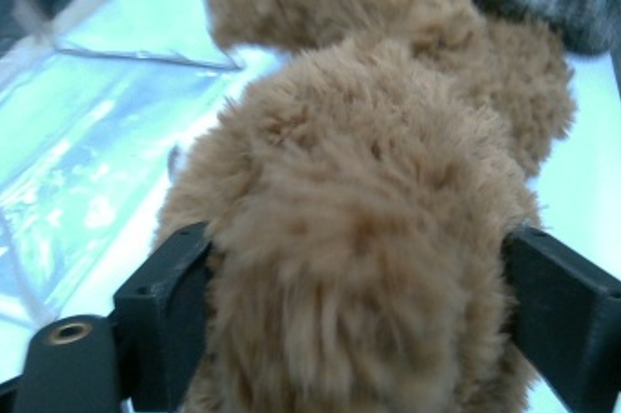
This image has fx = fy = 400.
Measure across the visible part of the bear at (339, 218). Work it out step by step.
Actual size ≈ 9.6 cm
Edge pixels: (161, 218), (534, 218)
Size in the image = 534 - 161 = 373 px
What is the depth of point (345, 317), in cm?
7.1
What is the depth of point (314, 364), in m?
0.070
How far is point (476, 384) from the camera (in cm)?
8.5
